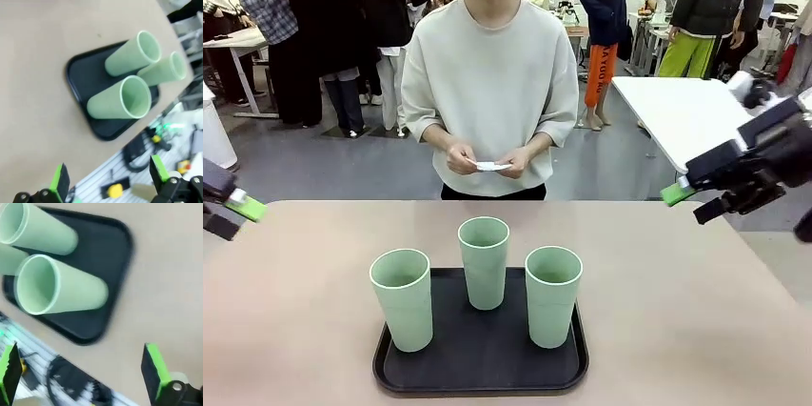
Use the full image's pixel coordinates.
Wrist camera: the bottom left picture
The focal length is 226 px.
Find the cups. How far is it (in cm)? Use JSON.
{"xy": [59, 289], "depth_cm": 29.9}
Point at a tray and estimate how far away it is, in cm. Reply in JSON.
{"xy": [115, 238], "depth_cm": 43.5}
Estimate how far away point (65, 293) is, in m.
0.316
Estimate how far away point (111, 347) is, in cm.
42.2
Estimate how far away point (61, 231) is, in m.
0.446
